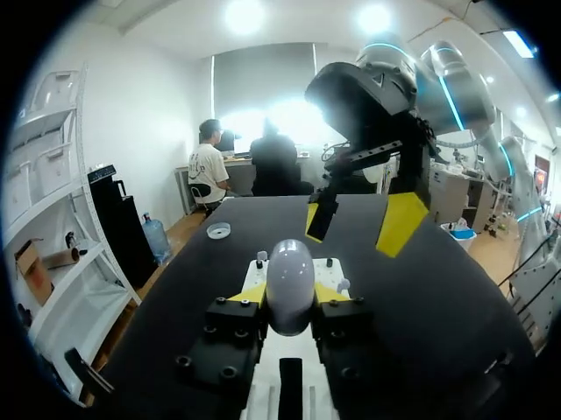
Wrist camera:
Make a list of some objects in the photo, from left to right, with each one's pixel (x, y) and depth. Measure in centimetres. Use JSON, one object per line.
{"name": "blue water bottle", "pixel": [153, 230], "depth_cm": 132.7}
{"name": "office chair", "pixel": [201, 191], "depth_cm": 153.9}
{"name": "computer monitor", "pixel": [227, 143], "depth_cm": 231.1}
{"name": "computer monitor", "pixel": [241, 146], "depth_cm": 240.3}

